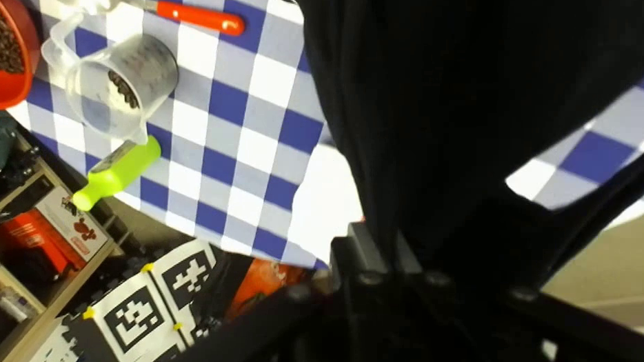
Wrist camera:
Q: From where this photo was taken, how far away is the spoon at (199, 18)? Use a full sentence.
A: The distance between the lens and the spoon at (199, 18) is 458 mm.
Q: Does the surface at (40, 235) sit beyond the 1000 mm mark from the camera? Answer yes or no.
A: yes
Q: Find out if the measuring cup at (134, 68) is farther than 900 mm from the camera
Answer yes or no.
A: no
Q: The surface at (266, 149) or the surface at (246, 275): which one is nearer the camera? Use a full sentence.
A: Between the surface at (266, 149) and the surface at (246, 275), the one closer to the camera is the surface at (266, 149).
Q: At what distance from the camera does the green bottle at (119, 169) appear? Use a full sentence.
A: The green bottle at (119, 169) has a depth from the camera of 518 mm.
